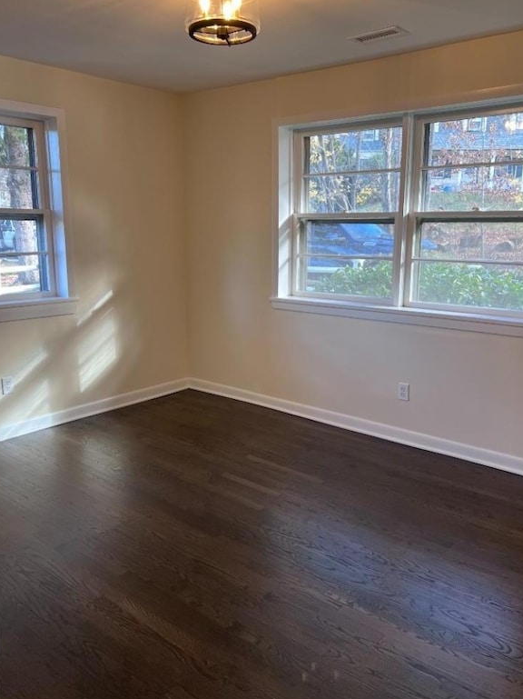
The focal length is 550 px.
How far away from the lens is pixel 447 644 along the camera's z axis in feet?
6.62

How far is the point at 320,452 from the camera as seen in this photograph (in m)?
3.70

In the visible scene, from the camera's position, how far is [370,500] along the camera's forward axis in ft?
10.0

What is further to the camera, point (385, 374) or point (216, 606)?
point (385, 374)

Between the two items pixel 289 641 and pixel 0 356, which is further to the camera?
pixel 0 356

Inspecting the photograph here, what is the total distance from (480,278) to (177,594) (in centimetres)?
257

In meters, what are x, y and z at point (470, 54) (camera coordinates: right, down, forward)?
(1.23, -1.73, 3.19)

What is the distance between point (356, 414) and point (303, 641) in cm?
223

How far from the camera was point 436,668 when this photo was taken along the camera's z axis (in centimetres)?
191

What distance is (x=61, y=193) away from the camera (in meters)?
4.01

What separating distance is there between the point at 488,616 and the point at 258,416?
8.08 ft

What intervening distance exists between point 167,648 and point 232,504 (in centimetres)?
105

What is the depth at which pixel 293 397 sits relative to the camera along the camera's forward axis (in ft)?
14.6

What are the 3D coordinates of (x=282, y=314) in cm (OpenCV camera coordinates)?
(17, -28, 440)

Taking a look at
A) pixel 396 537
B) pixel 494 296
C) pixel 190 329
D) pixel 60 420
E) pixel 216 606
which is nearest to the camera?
pixel 216 606

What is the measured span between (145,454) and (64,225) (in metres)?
1.79

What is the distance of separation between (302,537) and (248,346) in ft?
7.35

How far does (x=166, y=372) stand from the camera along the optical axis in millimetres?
5039

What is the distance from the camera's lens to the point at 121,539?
8.75 feet

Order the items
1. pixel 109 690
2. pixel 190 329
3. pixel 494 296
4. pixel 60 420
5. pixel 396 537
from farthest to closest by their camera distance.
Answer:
pixel 190 329 > pixel 60 420 > pixel 494 296 > pixel 396 537 > pixel 109 690

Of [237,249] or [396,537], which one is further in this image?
[237,249]

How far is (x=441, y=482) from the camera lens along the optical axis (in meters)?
3.26

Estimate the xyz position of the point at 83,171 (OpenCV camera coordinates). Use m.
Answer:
(-1.33, -1.33, 4.12)
